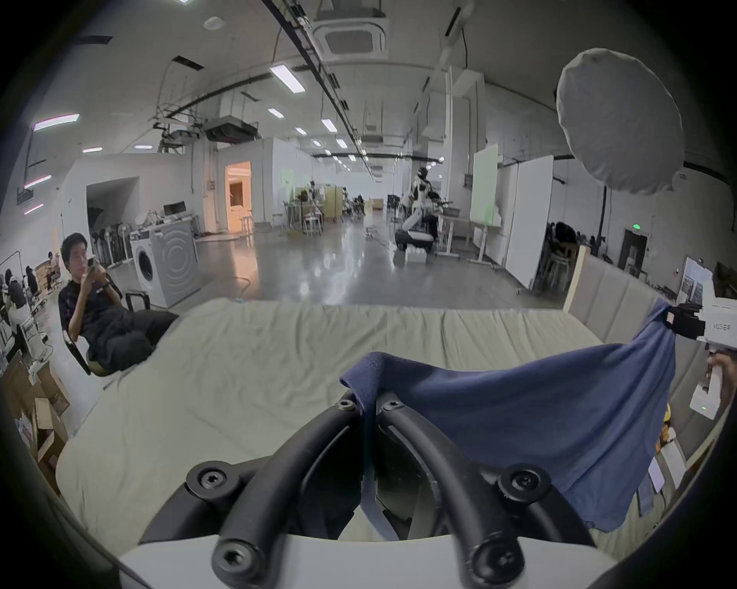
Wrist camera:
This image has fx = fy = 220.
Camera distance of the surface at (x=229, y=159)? About 5005 millimeters from the camera.
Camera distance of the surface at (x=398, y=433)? About 72 millimeters from the camera.
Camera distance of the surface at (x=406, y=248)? About 3677 millimeters from the camera.
